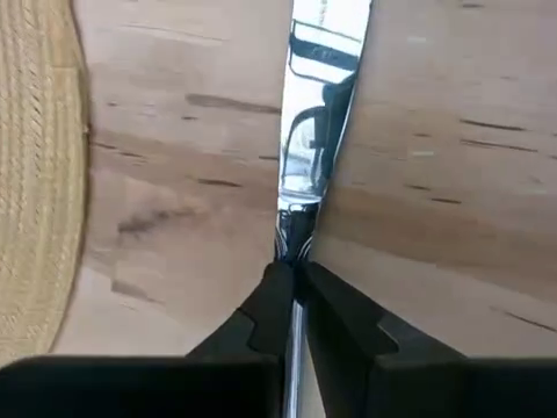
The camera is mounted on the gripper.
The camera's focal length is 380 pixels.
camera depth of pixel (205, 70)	3.7 in
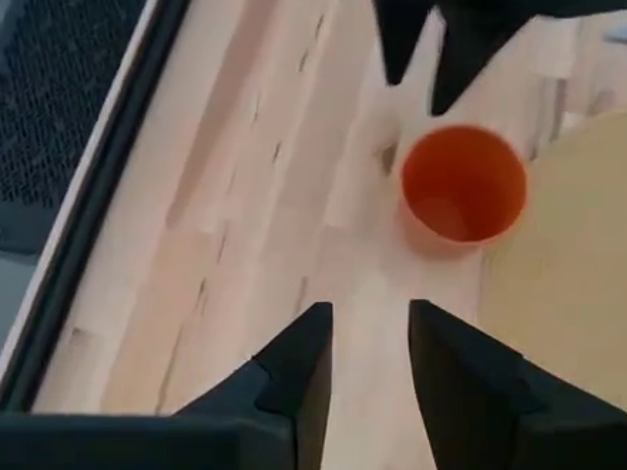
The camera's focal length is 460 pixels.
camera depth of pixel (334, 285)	14.8 in
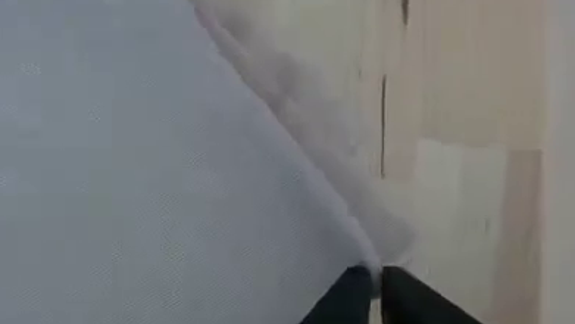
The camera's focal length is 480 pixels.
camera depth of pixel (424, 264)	5.5 in
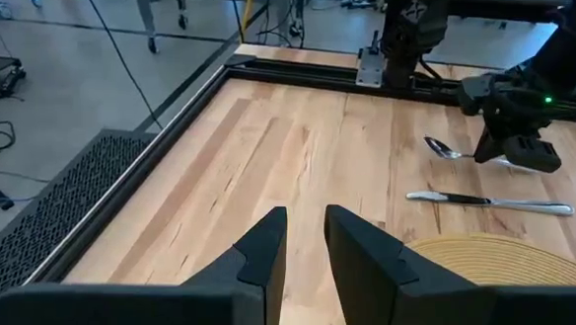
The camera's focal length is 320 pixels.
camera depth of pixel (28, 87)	90.6 in
